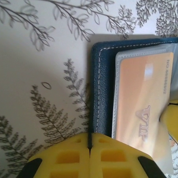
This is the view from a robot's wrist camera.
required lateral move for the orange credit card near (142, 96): right
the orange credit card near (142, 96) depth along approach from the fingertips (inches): 0.6
